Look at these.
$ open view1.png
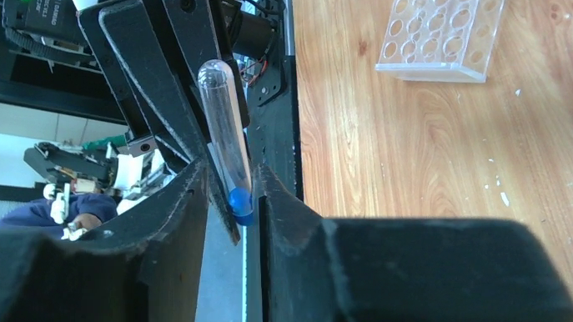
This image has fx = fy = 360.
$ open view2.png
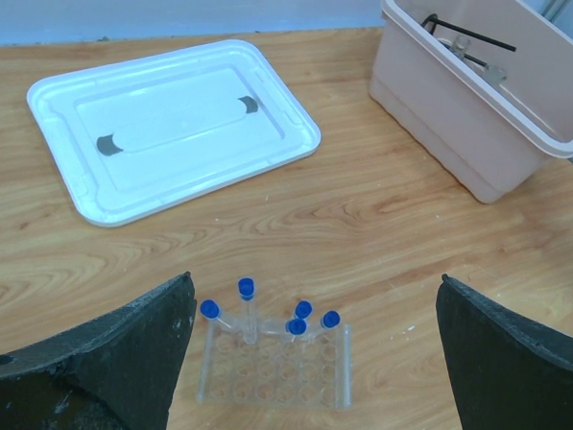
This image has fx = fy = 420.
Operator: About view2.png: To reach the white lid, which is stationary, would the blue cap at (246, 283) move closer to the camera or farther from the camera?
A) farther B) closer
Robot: A
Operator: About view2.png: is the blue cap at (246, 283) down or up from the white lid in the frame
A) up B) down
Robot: B
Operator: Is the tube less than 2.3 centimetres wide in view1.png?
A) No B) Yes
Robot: B
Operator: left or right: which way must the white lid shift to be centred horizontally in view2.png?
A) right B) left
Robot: A
